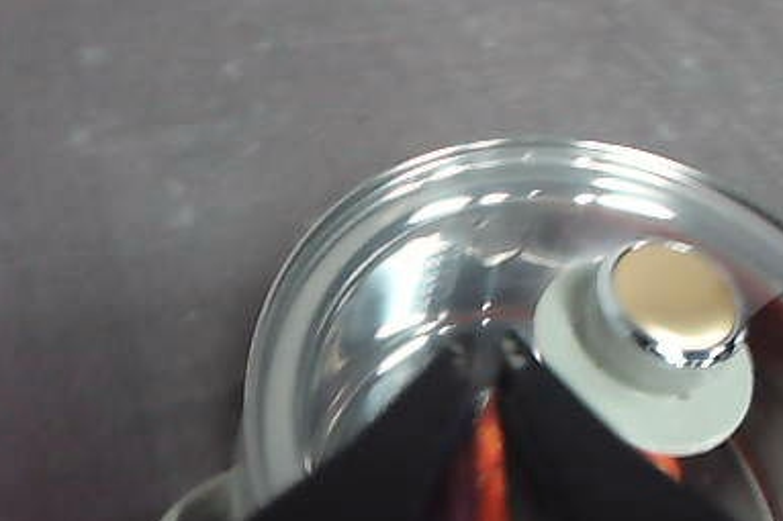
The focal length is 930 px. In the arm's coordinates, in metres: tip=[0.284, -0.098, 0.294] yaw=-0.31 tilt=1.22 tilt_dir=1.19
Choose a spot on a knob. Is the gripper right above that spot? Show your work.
Knob: at (649, 342)
Where the gripper would land: below the image
Gap right in the image ≈ 0.061 m
Gap up in the image ≈ 0.078 m
Image right, in the arm's axes = (cos(yaw), sin(yaw)) = (cos(-0.31), sin(-0.31)) = (0.952, -0.305)
Image up, in the arm's axes = (-sin(yaw), cos(yaw)) = (0.305, 0.952)
Move = gap right * image right + gap up * image up = 0.061 * (0.952, -0.305) + 0.078 * (0.305, 0.952) = (0.082, 0.056) m
New position = tip + move = (0.284, -0.098) + (0.082, 0.056) = (0.366, -0.042) m
Distance to move = sqrt(0.082^2 + 0.056^2) = 0.099 m
Lined up (within 0.02 m)? 0.099 >= 0.02, so no
